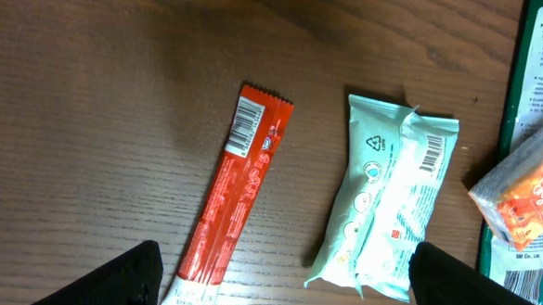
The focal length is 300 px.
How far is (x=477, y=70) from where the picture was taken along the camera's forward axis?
0.206 meters

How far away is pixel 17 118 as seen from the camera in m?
0.165

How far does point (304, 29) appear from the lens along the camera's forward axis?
0.181m

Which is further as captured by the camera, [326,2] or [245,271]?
[245,271]

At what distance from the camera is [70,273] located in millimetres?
184

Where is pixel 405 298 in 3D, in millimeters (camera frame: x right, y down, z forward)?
(96, 105, 212)

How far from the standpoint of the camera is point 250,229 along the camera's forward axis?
0.652 feet

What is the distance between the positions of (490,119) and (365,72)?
0.108 m

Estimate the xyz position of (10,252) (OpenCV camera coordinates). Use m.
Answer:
(-0.149, 0.057, 0.177)

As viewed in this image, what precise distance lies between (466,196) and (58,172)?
276 millimetres

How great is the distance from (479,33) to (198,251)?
238mm

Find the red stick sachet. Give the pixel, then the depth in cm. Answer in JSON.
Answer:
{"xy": [231, 208], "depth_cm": 18.6}

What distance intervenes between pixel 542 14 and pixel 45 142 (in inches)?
12.67

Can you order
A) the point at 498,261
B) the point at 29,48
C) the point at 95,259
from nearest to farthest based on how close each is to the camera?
the point at 29,48
the point at 95,259
the point at 498,261

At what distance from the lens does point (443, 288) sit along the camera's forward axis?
0.075 metres

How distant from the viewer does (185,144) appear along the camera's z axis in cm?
18.2

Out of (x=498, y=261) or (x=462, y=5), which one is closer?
(x=462, y=5)

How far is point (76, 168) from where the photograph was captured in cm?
17.4

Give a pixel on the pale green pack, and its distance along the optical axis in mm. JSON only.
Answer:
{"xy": [387, 208], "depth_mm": 189}
